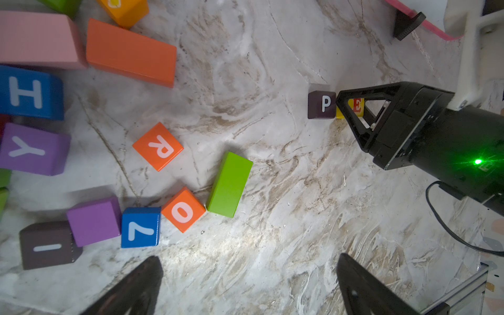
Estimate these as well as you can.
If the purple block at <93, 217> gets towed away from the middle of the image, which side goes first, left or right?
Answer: Left
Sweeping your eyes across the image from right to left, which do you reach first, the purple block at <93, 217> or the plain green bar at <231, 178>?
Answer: The plain green bar
